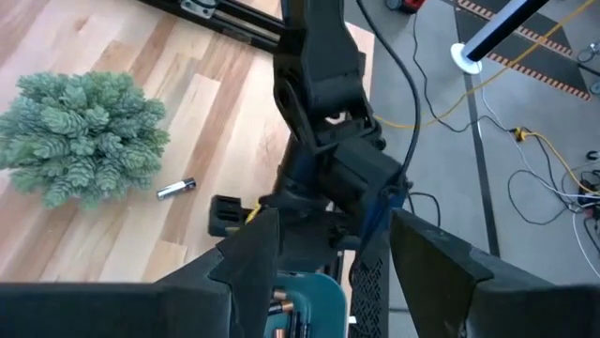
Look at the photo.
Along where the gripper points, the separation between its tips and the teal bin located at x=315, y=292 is 20.1cm.
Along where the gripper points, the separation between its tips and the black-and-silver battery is 27.8cm.
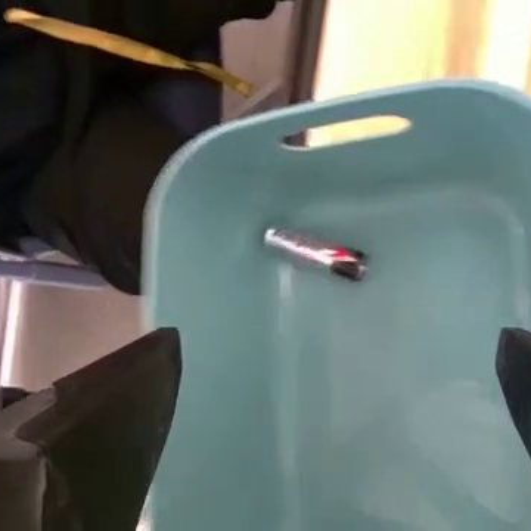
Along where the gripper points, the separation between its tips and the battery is 12.7cm.
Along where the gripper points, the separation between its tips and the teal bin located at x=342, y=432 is 9.6cm.
